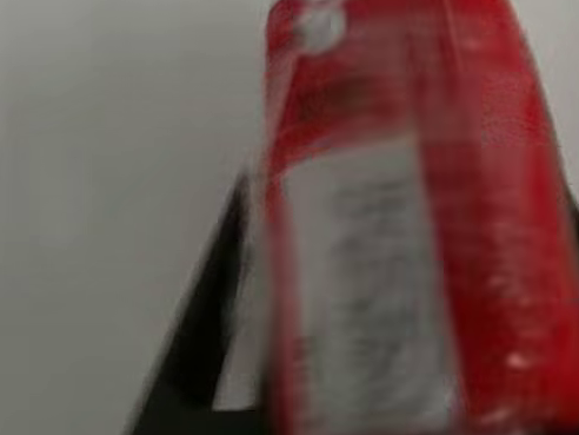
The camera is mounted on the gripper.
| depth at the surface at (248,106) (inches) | 7 |
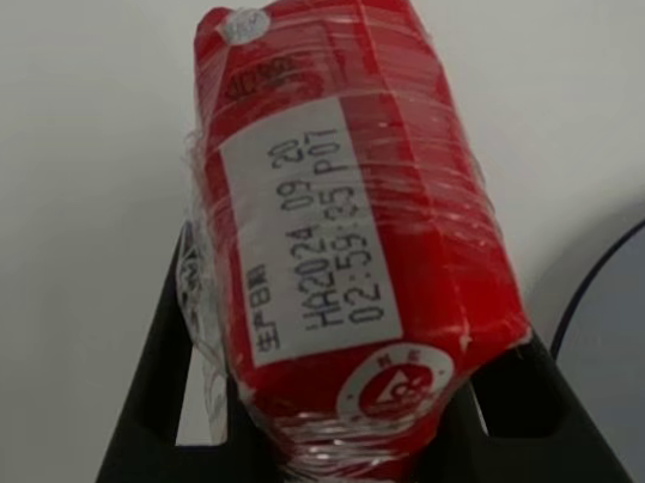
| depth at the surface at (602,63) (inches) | 13 |
